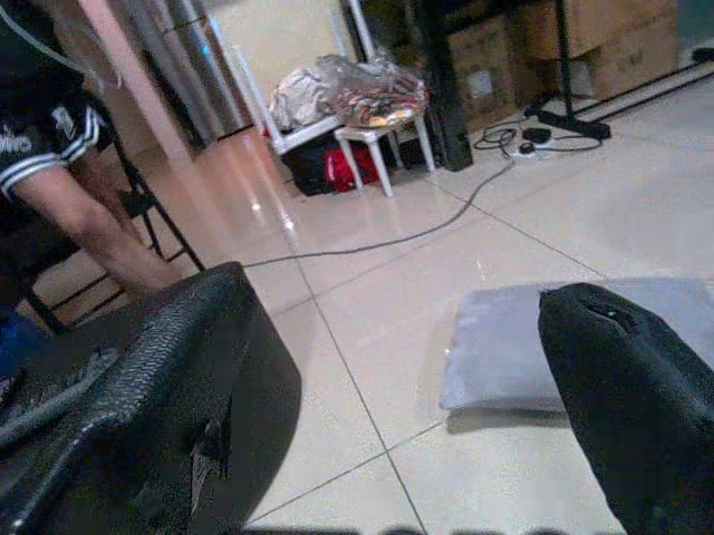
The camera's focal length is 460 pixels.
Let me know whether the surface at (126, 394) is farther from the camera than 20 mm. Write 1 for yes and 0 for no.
1

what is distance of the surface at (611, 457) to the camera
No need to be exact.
79 mm.

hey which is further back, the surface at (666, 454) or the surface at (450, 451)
The surface at (450, 451).

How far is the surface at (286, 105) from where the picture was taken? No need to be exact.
1852 mm.

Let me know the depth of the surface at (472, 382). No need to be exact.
741 mm.

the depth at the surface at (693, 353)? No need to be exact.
71 mm.

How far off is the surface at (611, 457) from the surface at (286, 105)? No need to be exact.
1934 mm.

